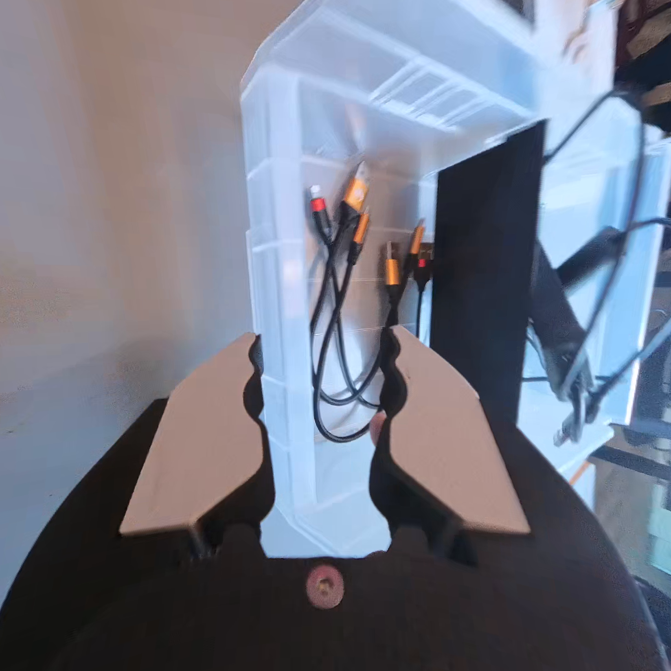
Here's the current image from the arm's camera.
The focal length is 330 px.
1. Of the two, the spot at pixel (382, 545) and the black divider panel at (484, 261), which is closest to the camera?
The spot at pixel (382, 545)
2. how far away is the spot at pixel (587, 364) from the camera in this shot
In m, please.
0.194 metres
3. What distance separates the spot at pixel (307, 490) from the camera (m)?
0.158 metres
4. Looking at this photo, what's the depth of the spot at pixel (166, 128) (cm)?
15.7 centimetres
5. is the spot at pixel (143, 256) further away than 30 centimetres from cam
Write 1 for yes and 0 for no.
0
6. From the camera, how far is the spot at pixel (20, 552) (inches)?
5.3 inches
